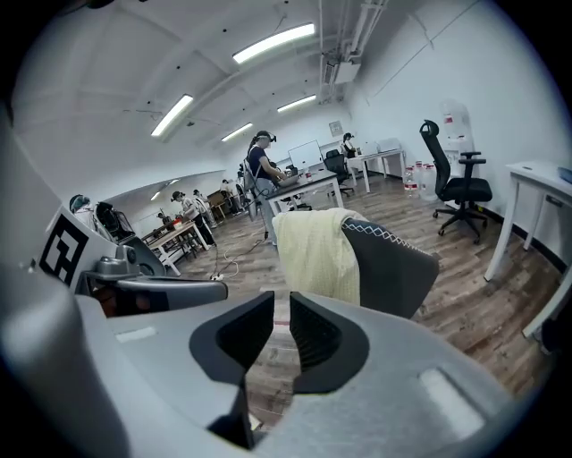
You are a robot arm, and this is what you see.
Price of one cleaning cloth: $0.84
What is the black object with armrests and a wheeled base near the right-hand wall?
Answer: It is an office chair.
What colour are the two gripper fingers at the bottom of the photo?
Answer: Black.
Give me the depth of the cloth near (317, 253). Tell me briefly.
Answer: Roughly 0.21 m from the viewpoint.
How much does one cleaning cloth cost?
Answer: One cleaning cloth costs $0.84.
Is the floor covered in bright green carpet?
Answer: No, it looks like brown wood.
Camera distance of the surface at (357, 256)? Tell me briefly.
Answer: It's about 0.19 m away.
